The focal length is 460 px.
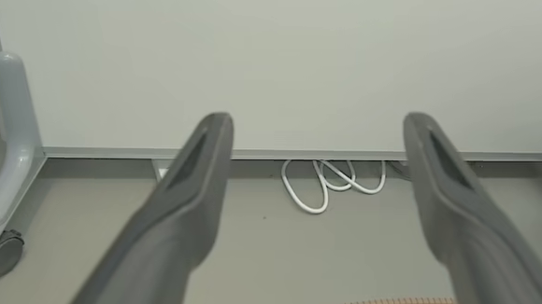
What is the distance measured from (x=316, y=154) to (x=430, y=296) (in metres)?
0.293

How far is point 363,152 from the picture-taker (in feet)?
2.666

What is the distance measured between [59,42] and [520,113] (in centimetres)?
76.0

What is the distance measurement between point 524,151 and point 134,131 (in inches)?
27.97

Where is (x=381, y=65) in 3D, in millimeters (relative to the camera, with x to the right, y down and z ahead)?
(177, -137, 705)

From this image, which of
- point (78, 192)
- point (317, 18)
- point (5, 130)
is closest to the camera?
point (317, 18)

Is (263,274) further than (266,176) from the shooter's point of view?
No

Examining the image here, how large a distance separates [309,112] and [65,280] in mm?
422

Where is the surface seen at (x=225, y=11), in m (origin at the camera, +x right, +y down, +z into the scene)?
(-0.064, -0.200, 0.643)

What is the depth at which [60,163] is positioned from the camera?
86.8cm

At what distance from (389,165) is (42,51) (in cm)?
63.7

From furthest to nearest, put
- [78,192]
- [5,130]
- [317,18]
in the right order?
[78,192]
[5,130]
[317,18]

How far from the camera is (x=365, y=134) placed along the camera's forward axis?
789mm

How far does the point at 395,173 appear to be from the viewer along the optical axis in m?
0.892

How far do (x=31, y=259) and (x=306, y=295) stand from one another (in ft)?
1.283

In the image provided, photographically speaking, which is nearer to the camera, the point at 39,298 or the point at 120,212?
the point at 39,298

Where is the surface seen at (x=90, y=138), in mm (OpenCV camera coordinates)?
(-285, -24, 768)

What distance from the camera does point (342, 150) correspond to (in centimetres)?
80.8

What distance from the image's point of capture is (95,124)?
0.751 metres

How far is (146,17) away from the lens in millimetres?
645

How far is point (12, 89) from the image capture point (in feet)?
2.289

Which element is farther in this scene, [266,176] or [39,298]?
[266,176]

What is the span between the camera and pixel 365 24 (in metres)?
0.661
